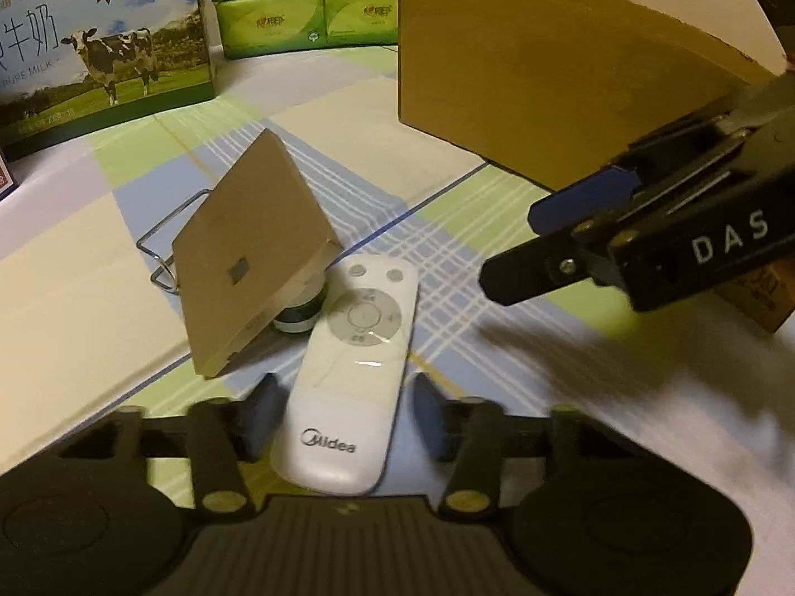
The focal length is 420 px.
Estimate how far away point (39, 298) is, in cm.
20.4
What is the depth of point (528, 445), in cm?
8.5
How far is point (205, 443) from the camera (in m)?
0.079
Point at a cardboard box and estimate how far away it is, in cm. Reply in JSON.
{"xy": [253, 246], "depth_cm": 17.1}
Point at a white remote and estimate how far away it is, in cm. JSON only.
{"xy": [334, 437], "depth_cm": 14.0}
